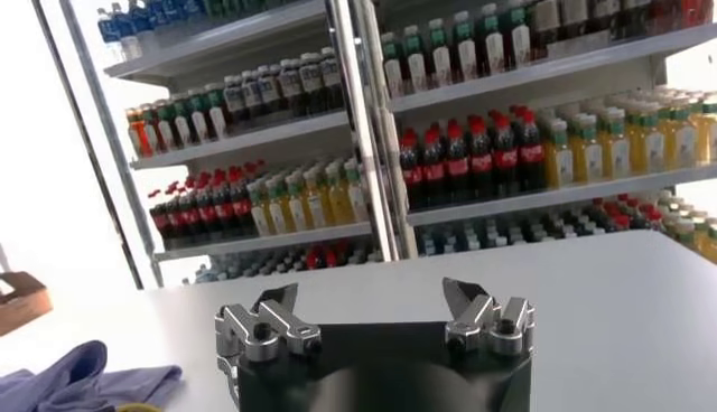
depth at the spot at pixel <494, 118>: 1.17 meters
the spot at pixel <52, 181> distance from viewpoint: 2.24 meters
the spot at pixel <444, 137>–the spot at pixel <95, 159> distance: 1.21 meters
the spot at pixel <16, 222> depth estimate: 2.40 meters
